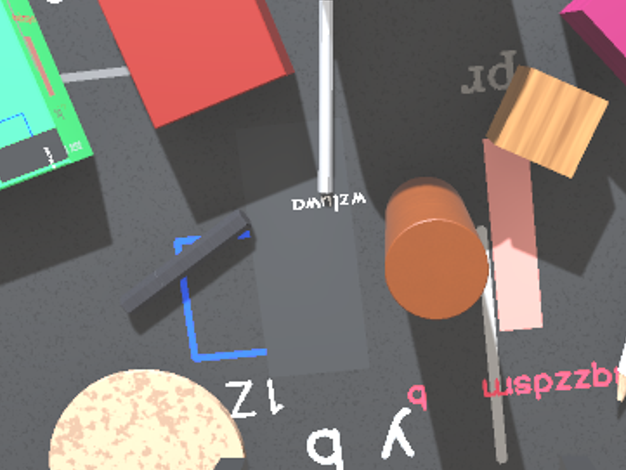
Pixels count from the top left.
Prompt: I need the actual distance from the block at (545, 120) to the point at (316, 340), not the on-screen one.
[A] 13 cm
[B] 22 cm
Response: A

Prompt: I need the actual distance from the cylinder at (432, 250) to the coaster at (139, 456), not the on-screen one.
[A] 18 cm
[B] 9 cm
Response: A

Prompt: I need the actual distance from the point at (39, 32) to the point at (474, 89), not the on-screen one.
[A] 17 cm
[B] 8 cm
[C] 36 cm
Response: A

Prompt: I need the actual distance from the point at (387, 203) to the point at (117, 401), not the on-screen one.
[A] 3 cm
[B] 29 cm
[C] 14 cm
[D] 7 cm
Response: C

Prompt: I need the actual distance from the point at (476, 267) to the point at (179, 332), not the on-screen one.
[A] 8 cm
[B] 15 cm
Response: B

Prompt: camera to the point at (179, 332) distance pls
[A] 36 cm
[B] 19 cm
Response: A

